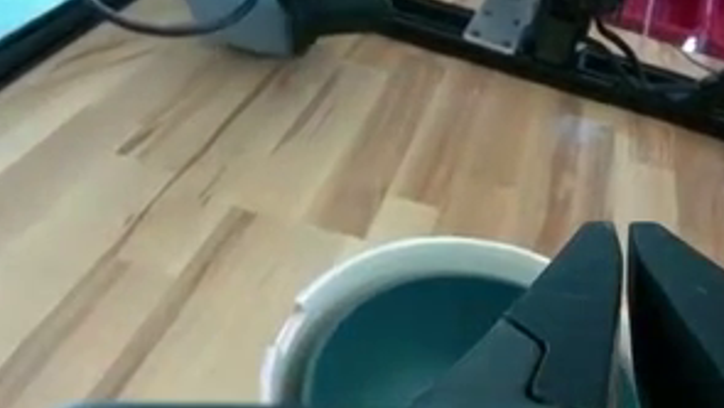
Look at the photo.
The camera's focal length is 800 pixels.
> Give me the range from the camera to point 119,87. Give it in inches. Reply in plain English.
That's 24.8 inches.
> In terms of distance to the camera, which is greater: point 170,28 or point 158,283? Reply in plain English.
Probably point 170,28.
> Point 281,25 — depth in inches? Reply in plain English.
25.6 inches.
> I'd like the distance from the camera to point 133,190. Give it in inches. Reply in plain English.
Depth: 21.4 inches.
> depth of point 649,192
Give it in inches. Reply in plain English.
The depth is 24.7 inches.
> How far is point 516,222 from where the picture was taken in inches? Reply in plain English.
About 22.5 inches from the camera.
